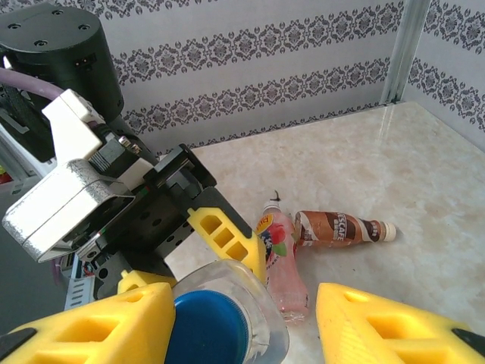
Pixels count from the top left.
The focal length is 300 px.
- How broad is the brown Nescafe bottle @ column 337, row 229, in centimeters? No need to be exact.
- 5 centimeters
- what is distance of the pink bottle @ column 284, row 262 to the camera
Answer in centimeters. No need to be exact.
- 43 centimeters
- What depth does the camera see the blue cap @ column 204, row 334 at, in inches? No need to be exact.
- 4 inches
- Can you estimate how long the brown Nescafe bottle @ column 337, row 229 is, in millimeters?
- 174 millimeters
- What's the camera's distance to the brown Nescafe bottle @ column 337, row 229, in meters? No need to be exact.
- 0.48 meters
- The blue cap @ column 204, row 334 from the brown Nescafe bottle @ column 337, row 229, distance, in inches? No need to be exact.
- 16 inches
